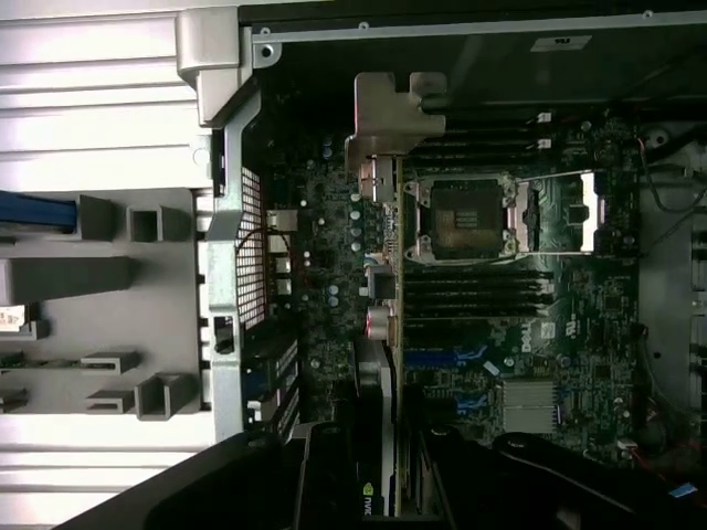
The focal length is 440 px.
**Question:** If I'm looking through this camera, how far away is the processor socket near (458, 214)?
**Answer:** 36.3 centimetres

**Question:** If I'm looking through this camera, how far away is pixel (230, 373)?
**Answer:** 22.8 centimetres

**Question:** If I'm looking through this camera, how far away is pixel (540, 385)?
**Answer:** 36.2 centimetres

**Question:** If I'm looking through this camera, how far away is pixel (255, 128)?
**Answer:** 26.3 centimetres

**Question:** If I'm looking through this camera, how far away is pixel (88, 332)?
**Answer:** 40.1 centimetres

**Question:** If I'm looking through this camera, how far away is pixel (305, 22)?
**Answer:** 21.7 centimetres

